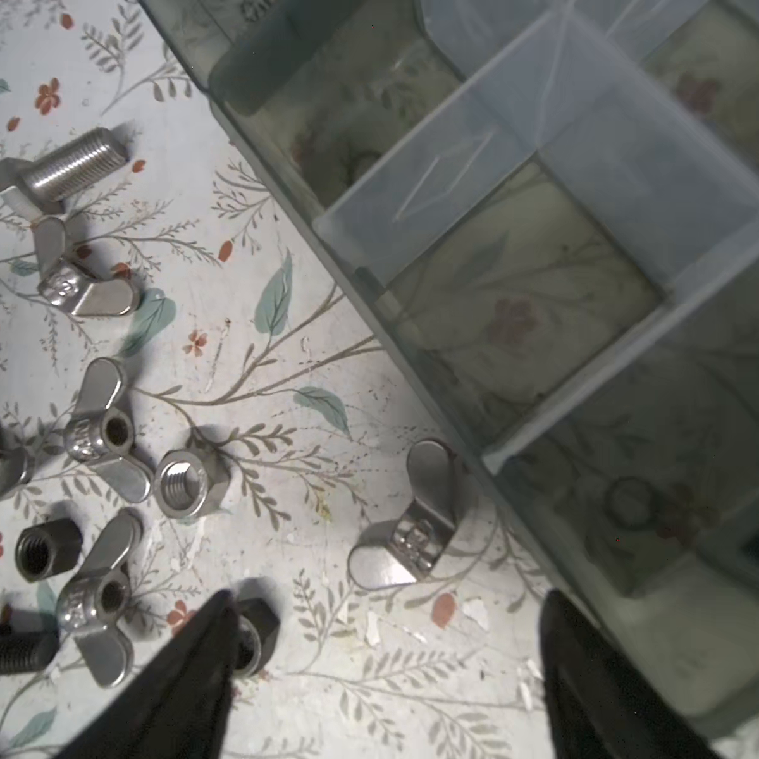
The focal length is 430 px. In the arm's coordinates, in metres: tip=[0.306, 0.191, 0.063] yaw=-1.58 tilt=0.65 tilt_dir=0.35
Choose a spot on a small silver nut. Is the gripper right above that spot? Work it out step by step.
Small silver nut: at (258, 620)
Spot straight below the gripper: (419, 560)
Error right in the picture: about -0.060 m
Error up in the picture: about -0.025 m
Picture right, in the arm's axes = (cos(yaw), sin(yaw)) = (cos(-1.58), sin(-1.58)) = (-0.009, -1.000)
Picture up, in the arm's axes = (-sin(yaw), cos(yaw)) = (1.000, -0.009)
Move = error right * picture right + error up * picture up = -0.060 * (-0.009, -1.000) + (-0.025) * (1.000, -0.009) = (-0.024, 0.060) m
Goal = tip + move = (0.306, 0.191) + (-0.024, 0.060) = (0.282, 0.251) m
Length of the move = sqrt((-0.024)^2 + 0.060^2) = 0.065 m
Lined up (within 0.02 m)? 0.065 >= 0.02, so no
